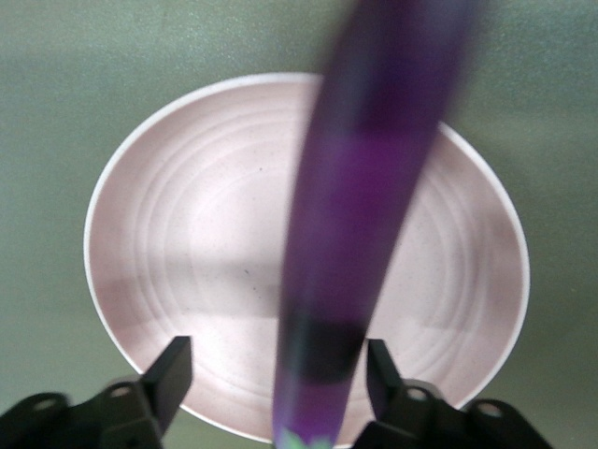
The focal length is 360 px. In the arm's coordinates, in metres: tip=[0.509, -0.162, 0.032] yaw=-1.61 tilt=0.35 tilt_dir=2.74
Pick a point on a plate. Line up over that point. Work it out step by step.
Plate: at (187, 234)
Going straight down, the gripper lands at: (281, 357)
Gap right in the picture ≈ -0.050 m
Gap up in the picture ≈ 0.049 m
Picture right, in the arm's axes = (cos(yaw), sin(yaw)) = (cos(-1.61), sin(-1.61)) = (-0.039, -0.999)
Picture up, in the arm's axes = (-sin(yaw), cos(yaw)) = (0.999, -0.039)
Move = gap right × picture right + gap up × picture up = -0.050 × (-0.039, -0.999) + 0.049 × (0.999, -0.039) = (0.051, 0.048) m
New position = tip + move = (0.509, -0.162) + (0.051, 0.048) = (0.560, -0.114) m
Length of the move = √(0.051² + 0.048²) = 0.070 m
Lined up to begin with (within 0.02 m)? 0.070 ≥ 0.02, so no
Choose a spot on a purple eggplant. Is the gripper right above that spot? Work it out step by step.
Purple eggplant: at (374, 205)
Going straight down, the gripper lands at: (281, 357)
Gap right in the picture ≈ 0.039 m
Gap up in the picture ≈ 0.075 m
Picture right, in the arm's axes = (cos(yaw), sin(yaw)) = (cos(-1.61), sin(-1.61)) = (-0.039, -0.999)
Picture up, in the arm's axes = (-sin(yaw), cos(yaw)) = (0.999, -0.039)
Move = gap right × picture right + gap up × picture up = 0.039 × (-0.039, -0.999) + 0.075 × (0.999, -0.039) = (0.073, -0.042) m
New position = tip + move = (0.509, -0.162) + (0.073, -0.042) = (0.582, -0.204) m
Length of the move = √(0.073² + (-0.042)²) = 0.084 m
Lined up (within 0.02 m)? 0.084 ≥ 0.02, so no
